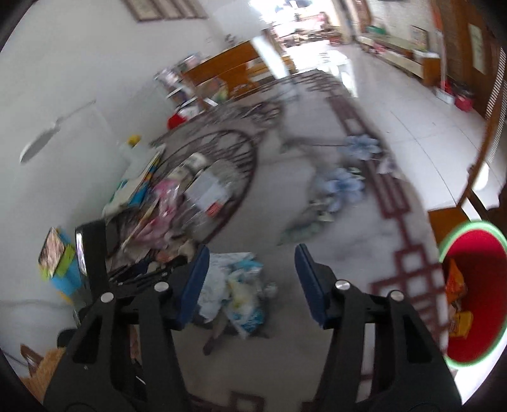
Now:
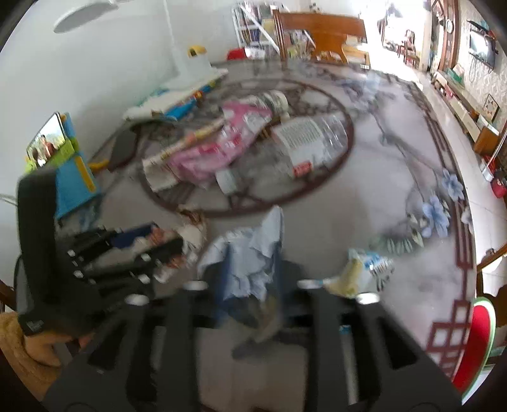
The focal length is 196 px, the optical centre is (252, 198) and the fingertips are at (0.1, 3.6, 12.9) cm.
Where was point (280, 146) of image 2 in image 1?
[192, 201]
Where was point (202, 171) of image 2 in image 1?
[157, 238]
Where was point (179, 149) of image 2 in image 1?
[139, 229]
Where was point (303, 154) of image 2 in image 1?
[207, 200]
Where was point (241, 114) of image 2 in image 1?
[165, 189]
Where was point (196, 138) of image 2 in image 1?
[146, 218]
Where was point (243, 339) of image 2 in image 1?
[207, 339]
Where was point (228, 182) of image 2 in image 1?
[172, 239]
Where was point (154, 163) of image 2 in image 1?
[128, 245]
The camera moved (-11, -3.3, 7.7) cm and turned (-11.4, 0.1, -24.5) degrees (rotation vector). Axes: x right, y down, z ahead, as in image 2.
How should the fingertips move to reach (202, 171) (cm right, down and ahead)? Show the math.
Match in image 1: (157, 238)
Lens distortion: too large to triangulate
Depth: about 24.3 cm
Right of the camera: about -6.3 cm
Down from the camera: about -3.5 cm
Offset = (right, down, depth) - fingertips = (-6.3, -3.5, 24.3) - (0.1, 3.6, 12.9) = (-6.4, -7.1, 11.4) cm
If I closed now, would that point be between the fingertips? no
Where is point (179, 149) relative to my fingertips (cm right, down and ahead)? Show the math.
Match in image 1: (139, 229)
Lens distortion: too large to triangulate
Depth: about 24.6 cm
Right of the camera: about -9.8 cm
Down from the camera: about -6.7 cm
Offset = (right, down, depth) - fingertips = (-9.8, -6.7, 24.6) - (0.1, 3.6, 12.9) = (-9.9, -10.3, 11.7) cm
If I closed now, would that point be between the fingertips? no
